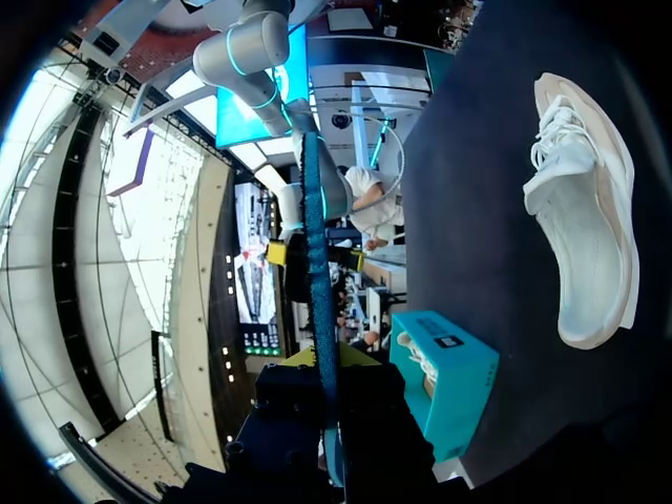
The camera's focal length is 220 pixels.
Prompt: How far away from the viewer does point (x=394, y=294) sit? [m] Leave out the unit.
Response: 2.379

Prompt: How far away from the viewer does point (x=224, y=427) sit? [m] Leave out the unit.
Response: 4.684

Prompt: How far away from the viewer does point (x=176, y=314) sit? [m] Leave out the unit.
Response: 4.458

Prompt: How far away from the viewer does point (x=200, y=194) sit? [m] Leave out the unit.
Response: 5.058

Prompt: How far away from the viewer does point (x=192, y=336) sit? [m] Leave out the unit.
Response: 4.666

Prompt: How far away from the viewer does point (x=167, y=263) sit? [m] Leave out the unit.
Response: 4.379

